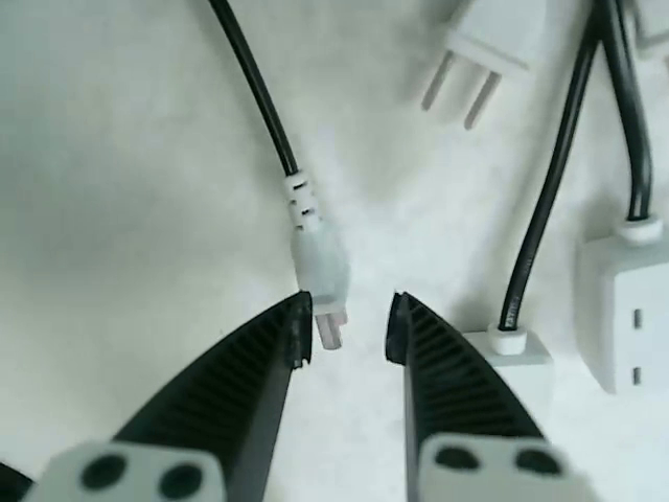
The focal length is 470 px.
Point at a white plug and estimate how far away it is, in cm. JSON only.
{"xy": [496, 33], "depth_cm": 10.9}
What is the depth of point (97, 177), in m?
0.141
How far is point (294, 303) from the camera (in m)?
0.124
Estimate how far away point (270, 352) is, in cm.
10.7
